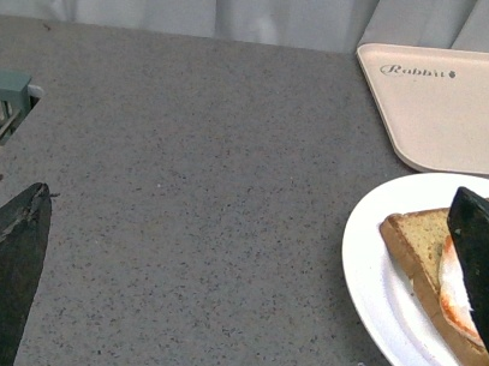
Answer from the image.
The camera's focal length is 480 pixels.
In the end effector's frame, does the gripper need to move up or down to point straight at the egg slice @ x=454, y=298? down
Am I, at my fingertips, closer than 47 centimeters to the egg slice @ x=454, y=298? yep
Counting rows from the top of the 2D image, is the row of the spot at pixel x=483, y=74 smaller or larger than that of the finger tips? smaller
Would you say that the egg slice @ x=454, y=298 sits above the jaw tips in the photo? nope
